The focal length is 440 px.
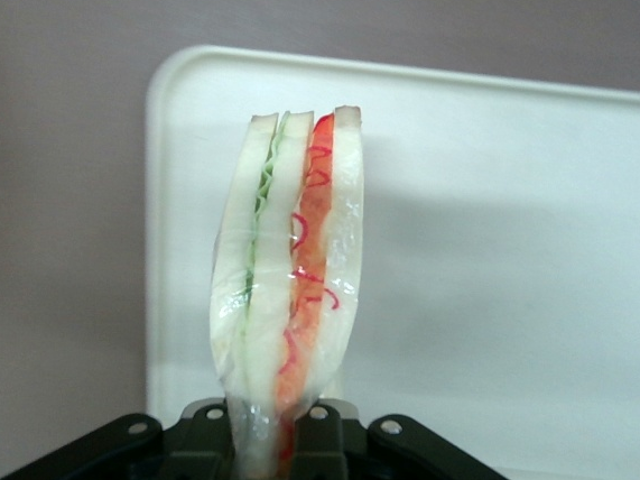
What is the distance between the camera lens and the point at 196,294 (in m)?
0.271

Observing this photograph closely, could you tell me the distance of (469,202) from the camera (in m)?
0.252

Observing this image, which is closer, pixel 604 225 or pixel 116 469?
pixel 116 469

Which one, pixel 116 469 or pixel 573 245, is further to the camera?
pixel 573 245

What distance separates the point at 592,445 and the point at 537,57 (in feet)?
0.825

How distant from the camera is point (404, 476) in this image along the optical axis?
0.101m

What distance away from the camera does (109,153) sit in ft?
0.821

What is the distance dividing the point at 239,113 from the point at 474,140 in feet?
0.433

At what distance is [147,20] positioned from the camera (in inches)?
9.10

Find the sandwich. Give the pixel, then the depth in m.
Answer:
[287, 302], 0.128 m

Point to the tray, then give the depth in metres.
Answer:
[511,246], 0.258 metres

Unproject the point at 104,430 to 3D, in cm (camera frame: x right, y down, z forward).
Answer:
(-5.5, 4.8, 10.9)

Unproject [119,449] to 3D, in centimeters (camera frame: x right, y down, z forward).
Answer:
(-4.7, 4.9, 10.1)

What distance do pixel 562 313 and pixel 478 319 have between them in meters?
0.051

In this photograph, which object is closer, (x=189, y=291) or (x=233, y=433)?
(x=233, y=433)

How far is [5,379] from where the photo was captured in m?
0.292

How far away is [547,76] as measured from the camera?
0.234 meters

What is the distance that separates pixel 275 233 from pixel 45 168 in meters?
0.192

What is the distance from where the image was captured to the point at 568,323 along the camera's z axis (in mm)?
270
